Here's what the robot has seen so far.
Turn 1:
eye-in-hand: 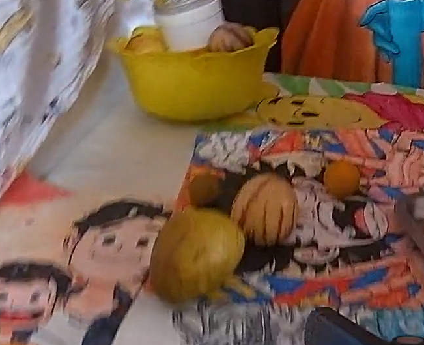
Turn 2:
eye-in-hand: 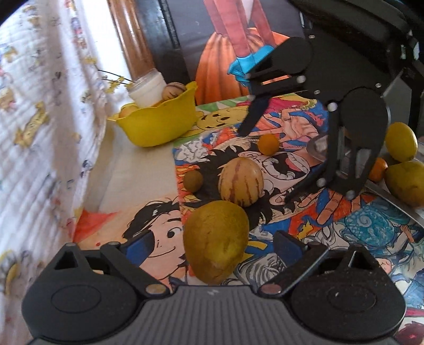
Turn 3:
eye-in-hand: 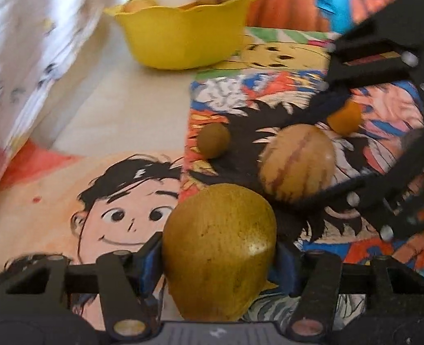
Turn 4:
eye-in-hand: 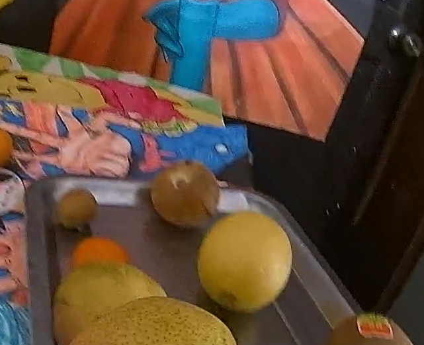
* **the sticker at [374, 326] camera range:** 232 millimeters
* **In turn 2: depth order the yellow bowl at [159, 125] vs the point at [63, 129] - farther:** the yellow bowl at [159, 125]
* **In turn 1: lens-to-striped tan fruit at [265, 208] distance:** 345 millimeters
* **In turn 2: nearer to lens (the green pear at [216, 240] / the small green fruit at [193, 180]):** the green pear
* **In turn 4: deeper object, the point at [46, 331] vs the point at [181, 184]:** the point at [181, 184]
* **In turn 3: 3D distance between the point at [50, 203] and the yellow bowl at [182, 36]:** 247 millimeters
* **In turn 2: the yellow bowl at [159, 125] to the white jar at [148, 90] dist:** 76 millimeters
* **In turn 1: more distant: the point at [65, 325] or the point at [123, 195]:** the point at [123, 195]
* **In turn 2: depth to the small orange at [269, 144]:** 277 millimeters
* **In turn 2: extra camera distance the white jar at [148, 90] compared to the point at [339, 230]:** 191 millimeters
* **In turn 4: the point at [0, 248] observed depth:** 275 millimeters
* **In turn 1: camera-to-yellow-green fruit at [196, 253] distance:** 286 millimeters
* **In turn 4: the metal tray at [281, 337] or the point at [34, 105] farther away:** the point at [34, 105]
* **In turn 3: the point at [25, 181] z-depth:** 223 millimeters
